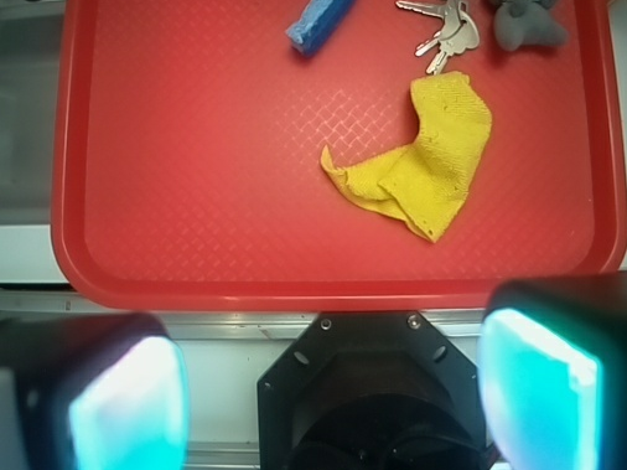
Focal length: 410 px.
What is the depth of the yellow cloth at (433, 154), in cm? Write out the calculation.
Physical span ≈ 10.8 cm
Edges: (361, 207), (490, 113)
Span in pixels = √((490 − 361)² + (207 − 113)²) = 160 px
Depth = focal length × physical span / span in pixels = 410 × 10.8 / 160 = 27.7 cm
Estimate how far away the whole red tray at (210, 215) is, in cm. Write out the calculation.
Physical span ≈ 41.1 cm
Edges: (57, 107), (617, 107)
Span in pixels = 617 − 57 = 560 px
Depth = focal length × physical span / span in pixels = 410 × 41.1 / 560 = 30.1 cm
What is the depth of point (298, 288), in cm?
28.3
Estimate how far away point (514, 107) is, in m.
0.303
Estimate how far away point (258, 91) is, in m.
0.301
